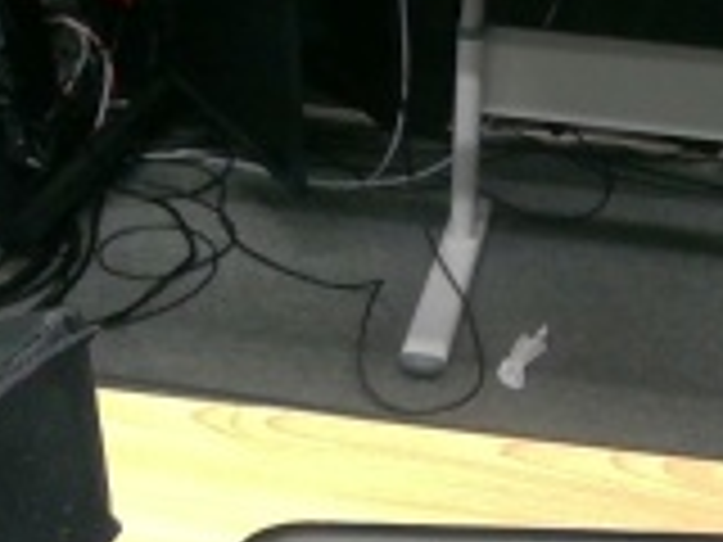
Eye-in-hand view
| camera-to-spot at pixel (291,359) distance | 5 feet. |
| the spot at pixel (689,512) / the spot at pixel (291,359) distance | 4 feet. |
| the spot at pixel (359,173)–the spot at pixel (408,259) distance | 1 foot. |
| the spot at pixel (259,155) distance from viewpoint | 6 feet. |
